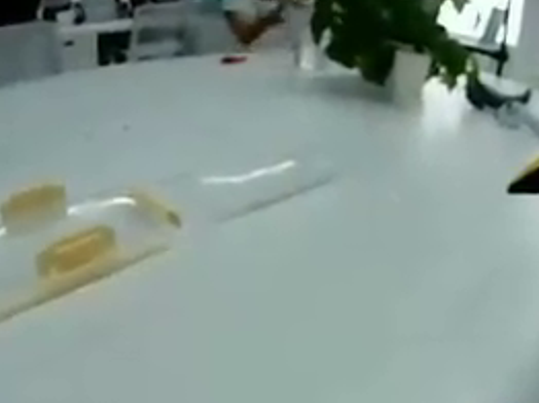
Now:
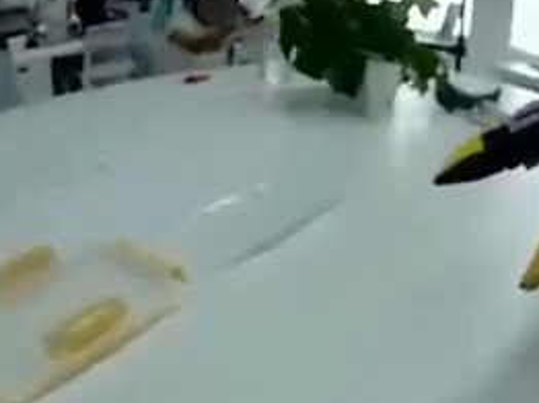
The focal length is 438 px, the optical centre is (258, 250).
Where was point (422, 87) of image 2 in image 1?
[451, 82]
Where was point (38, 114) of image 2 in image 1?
[74, 80]
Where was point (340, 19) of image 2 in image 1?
[373, 9]
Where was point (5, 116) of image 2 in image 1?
[44, 81]
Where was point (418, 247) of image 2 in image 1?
[416, 219]
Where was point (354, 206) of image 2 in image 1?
[360, 178]
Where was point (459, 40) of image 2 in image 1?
[502, 45]
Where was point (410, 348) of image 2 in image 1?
[386, 304]
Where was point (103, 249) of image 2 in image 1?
[113, 194]
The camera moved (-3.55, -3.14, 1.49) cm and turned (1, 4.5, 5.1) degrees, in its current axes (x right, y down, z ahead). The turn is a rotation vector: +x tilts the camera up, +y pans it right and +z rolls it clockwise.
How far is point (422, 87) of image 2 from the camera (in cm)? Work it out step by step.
In image 1: (451, 82)
Lens distortion: too large to triangulate
Depth by eye: about 84.0 cm
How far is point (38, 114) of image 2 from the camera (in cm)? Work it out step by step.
In image 1: (74, 80)
Lens distortion: too large to triangulate
Depth by eye: about 84.2 cm
